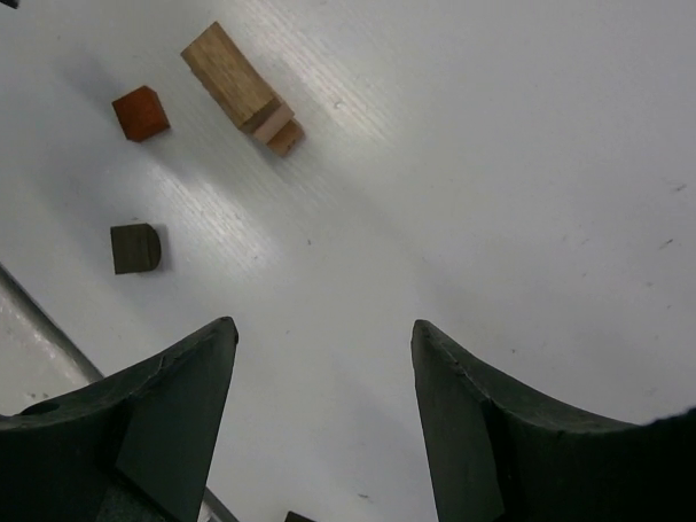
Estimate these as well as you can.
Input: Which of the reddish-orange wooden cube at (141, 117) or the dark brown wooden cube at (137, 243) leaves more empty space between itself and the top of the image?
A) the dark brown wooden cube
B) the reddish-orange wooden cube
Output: A
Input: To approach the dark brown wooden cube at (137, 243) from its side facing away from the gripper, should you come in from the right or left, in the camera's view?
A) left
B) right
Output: A
